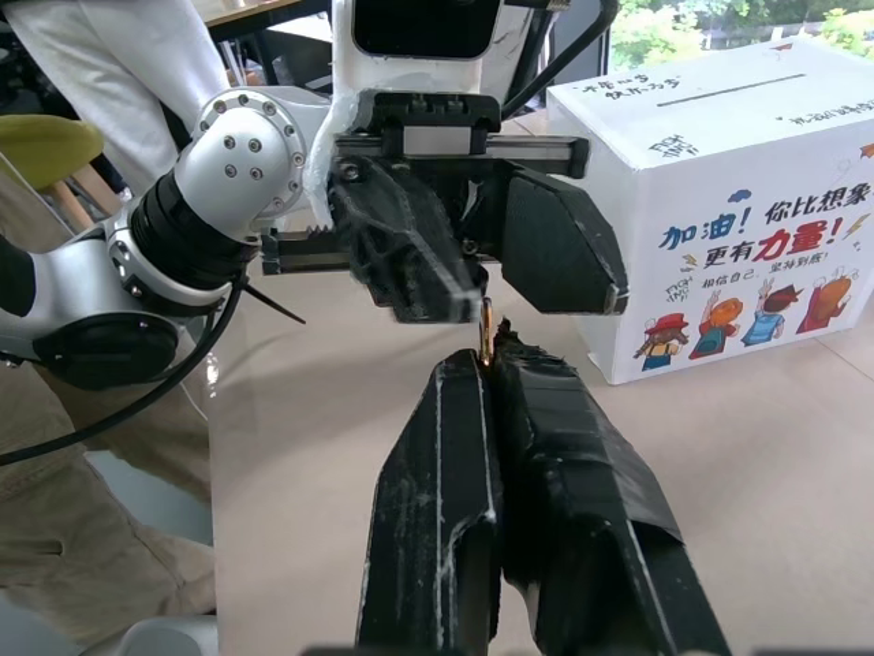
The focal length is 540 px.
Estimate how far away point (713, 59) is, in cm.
37.6
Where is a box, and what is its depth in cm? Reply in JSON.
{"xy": [729, 176], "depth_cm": 29.5}
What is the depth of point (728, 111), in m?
0.32
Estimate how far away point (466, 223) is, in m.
0.18
